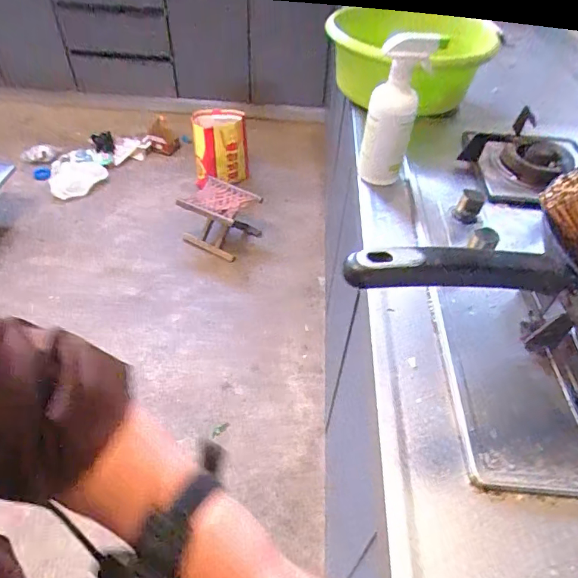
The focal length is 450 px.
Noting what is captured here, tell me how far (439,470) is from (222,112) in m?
1.922

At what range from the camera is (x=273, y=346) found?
1567 millimetres

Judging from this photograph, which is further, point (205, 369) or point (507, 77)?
point (205, 369)

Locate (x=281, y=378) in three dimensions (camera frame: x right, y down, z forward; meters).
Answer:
(-0.025, 0.297, 1.492)

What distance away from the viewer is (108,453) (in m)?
0.293

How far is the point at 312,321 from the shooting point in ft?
5.370

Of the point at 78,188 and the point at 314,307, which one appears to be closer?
the point at 314,307

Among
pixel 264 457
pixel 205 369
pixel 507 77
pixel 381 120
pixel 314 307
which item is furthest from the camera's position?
pixel 314 307

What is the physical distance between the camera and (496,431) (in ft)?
1.457

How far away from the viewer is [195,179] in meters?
2.041

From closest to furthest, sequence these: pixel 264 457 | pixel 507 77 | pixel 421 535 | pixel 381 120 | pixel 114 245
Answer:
pixel 421 535
pixel 381 120
pixel 507 77
pixel 264 457
pixel 114 245

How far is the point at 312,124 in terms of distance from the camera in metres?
2.526

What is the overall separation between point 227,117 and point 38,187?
903mm

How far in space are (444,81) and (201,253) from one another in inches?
52.26

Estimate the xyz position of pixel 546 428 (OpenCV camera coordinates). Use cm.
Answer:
(25.6, 13.8, 44.5)

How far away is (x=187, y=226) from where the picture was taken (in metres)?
1.858

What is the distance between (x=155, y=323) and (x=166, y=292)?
0.503 ft

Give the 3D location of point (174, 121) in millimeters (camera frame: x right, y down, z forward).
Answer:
(-635, -926, 2479)

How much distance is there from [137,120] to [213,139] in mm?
928

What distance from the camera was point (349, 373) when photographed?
46.51 inches

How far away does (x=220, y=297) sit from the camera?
1.734 metres

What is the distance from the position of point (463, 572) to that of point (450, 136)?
0.783 m

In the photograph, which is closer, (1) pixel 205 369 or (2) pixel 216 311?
(1) pixel 205 369
